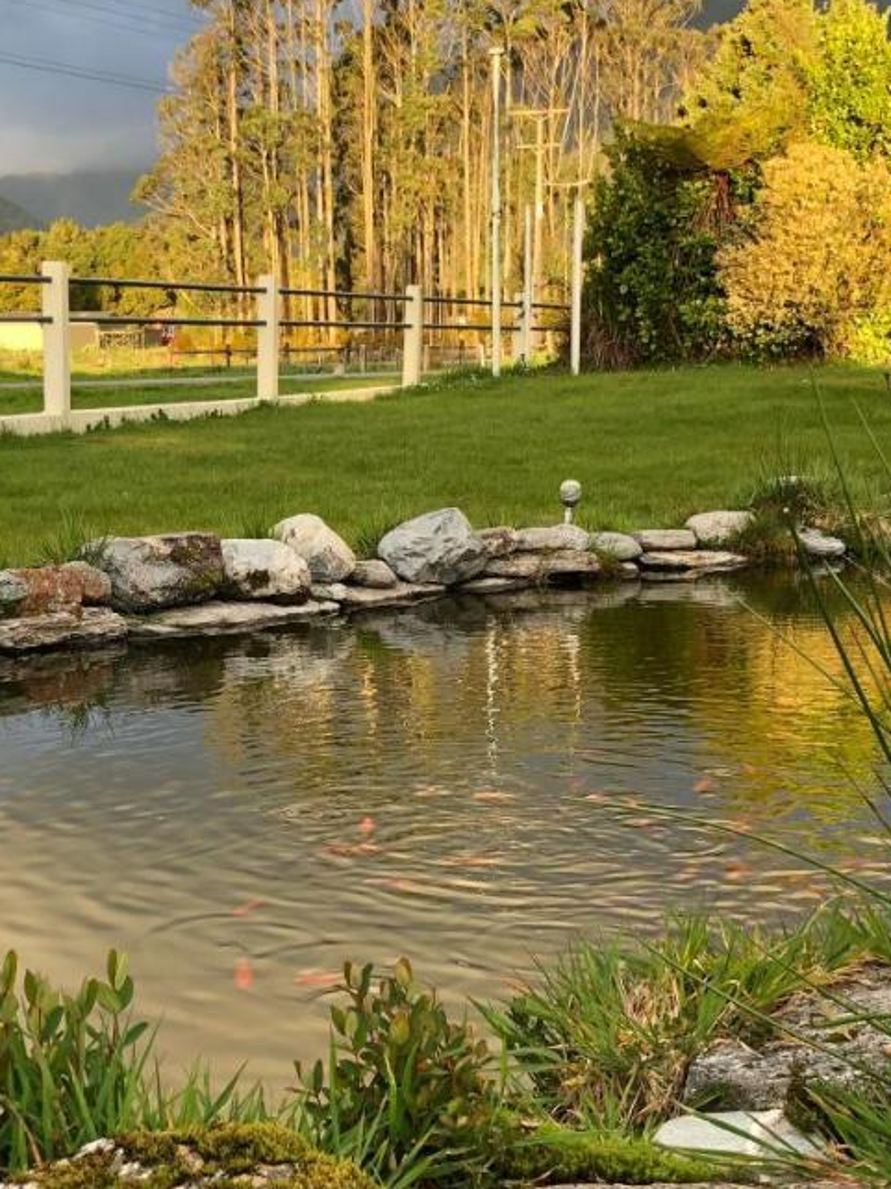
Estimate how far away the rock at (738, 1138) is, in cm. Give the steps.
Opposite edges: (653, 1141), (821, 1143)
Physical size ~ 23.3 cm
Size in pixels = sqrt((821 - 653)**2 + (1143 - 1141)**2) = 168 px
Focal length ~ 1580 px
Distance from the camera = focal length * physical size / size in pixels = 1580 * 23.3 / 168 = 219.1 cm
